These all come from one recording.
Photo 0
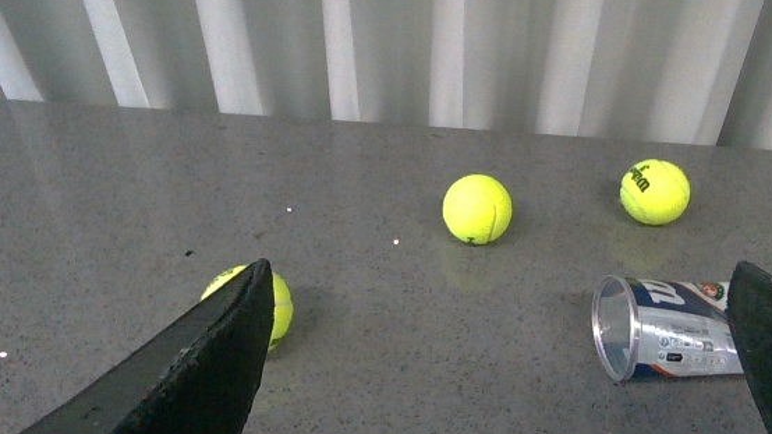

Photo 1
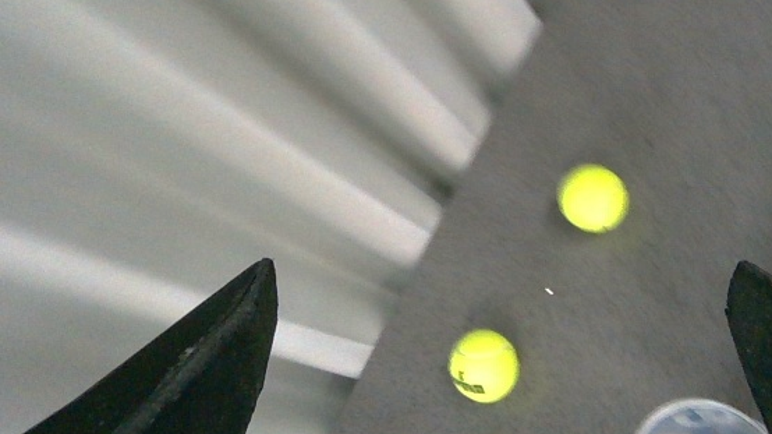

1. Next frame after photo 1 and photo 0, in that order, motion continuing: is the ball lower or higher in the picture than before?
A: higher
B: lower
A
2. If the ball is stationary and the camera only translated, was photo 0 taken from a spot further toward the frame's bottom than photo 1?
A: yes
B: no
A
